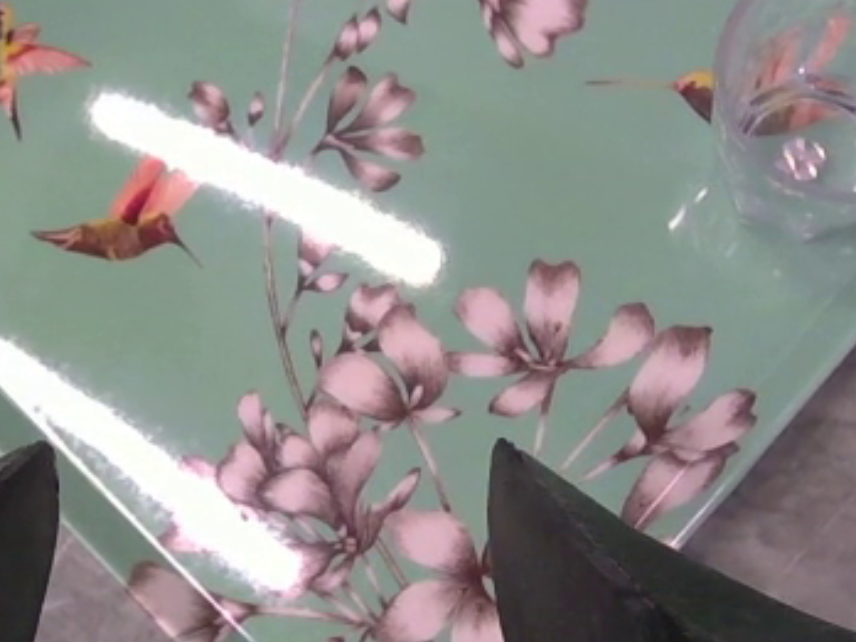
Would a move to the left bring the gripper in line with the mint-green blossom-printed tray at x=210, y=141? Return a boolean.
Answer: True
If the end effector travels 20 inches straight along where it's pointed, does it stop short of the mint-green blossom-printed tray? Return a boolean.
Answer: False
